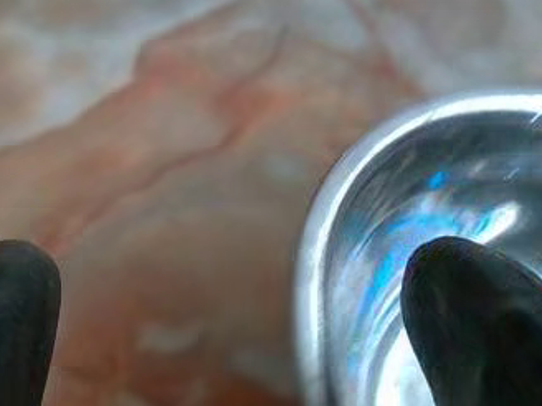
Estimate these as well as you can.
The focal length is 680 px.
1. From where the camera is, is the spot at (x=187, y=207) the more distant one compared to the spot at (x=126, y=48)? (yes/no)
No.
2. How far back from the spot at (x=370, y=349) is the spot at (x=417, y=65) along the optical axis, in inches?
About 4.0 inches.
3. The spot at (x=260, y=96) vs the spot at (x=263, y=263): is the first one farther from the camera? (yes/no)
Yes.
